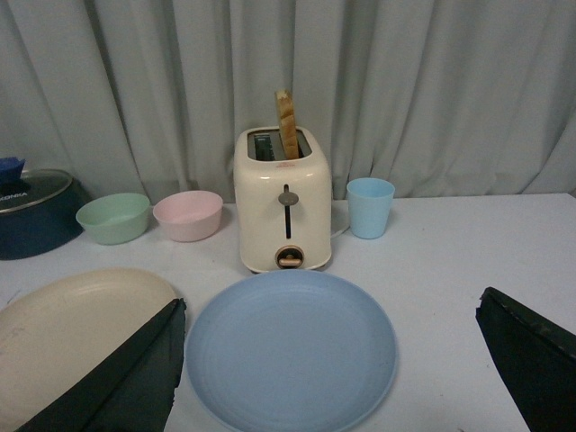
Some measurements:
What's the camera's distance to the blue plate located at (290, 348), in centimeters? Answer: Estimated at 40.2 centimeters.
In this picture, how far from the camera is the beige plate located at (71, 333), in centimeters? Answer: Somewhere near 42.8 centimeters.
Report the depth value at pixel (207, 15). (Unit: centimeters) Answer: I'd estimate 51.7 centimeters.
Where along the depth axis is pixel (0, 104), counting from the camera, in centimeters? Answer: 58.8 centimeters.
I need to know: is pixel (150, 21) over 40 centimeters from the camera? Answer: Yes
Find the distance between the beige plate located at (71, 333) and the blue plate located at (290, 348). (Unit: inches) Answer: I'd say 10.4 inches.
